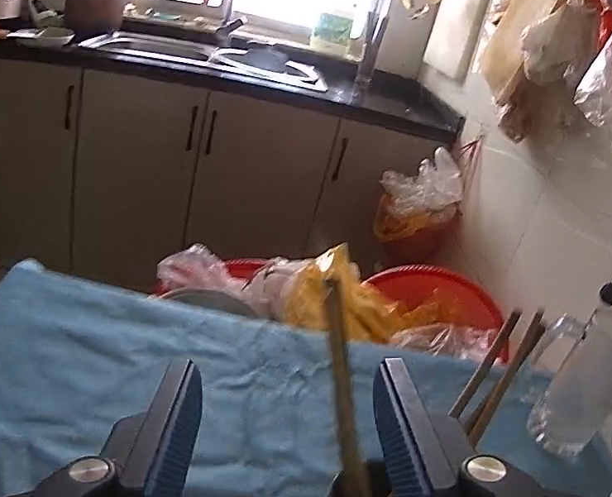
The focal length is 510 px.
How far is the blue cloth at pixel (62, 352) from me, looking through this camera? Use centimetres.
43.0 cm
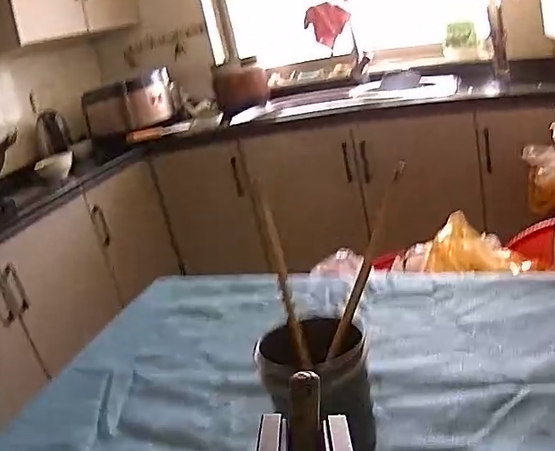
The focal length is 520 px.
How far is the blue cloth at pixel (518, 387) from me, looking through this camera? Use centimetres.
40.8 cm
